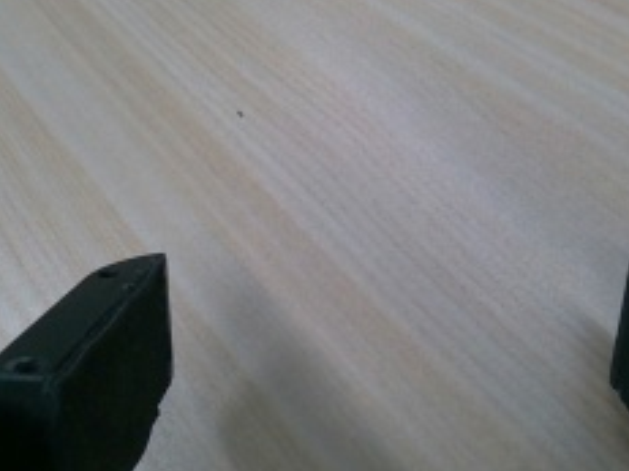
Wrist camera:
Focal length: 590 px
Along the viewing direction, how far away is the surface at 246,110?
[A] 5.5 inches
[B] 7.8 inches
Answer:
[A]
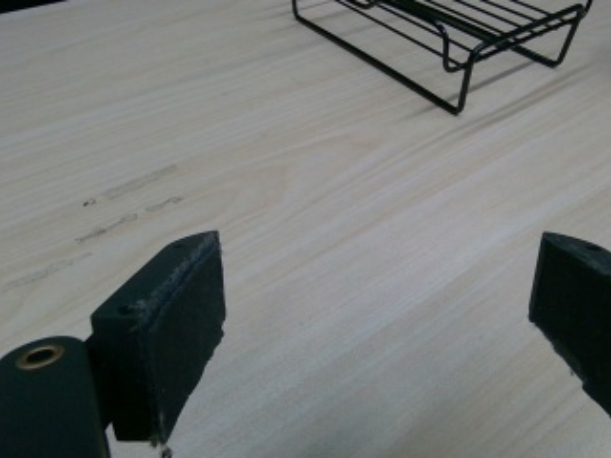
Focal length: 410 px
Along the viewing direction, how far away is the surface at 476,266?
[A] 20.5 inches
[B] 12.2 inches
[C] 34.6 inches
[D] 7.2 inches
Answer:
[D]
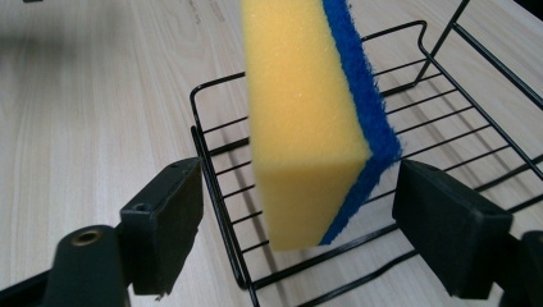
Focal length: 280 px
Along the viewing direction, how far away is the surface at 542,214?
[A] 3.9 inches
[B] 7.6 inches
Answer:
[B]
